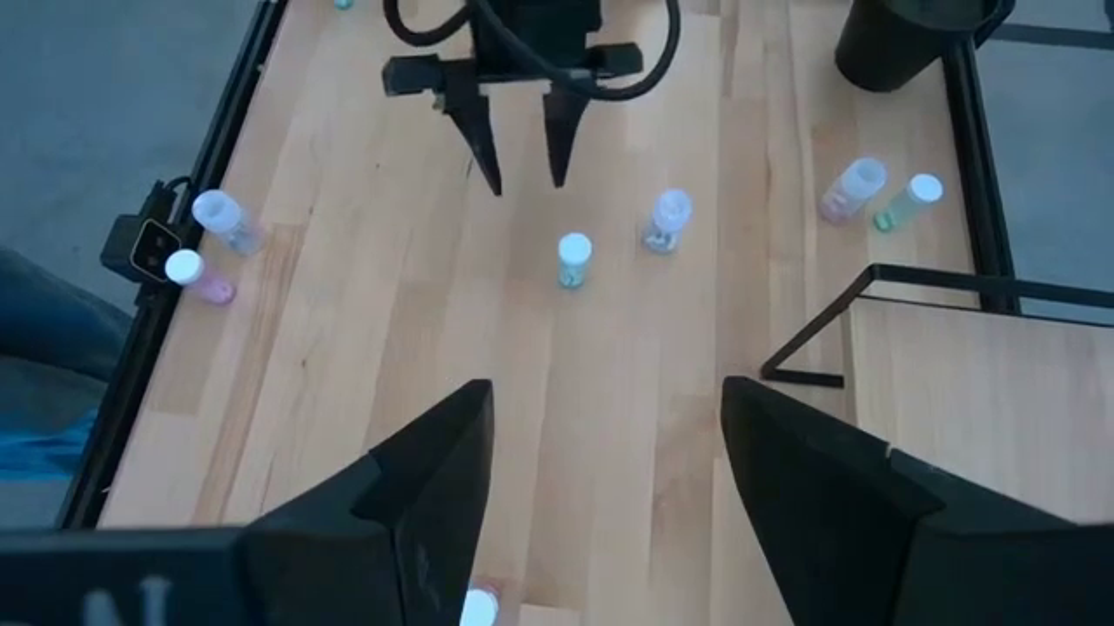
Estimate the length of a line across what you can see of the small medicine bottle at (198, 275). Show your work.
Real size ≈ 6.2 cm
Opposite edges: (169, 257), (232, 297)
Apparent size = √((232 - 169)² + (297 - 257)²) = 75 px
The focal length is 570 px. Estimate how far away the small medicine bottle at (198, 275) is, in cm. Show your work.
Distance = focal length × real size / apparent size = 570 × 6.2 / 75 = 47.1 cm
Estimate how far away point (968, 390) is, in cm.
32.9
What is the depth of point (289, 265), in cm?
50.5
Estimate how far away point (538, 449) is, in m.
0.455
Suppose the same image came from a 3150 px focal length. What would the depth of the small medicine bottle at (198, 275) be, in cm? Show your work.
Distance = focal length × real size / apparent size = 3150 × 6.2 / 75 = 260.4 cm
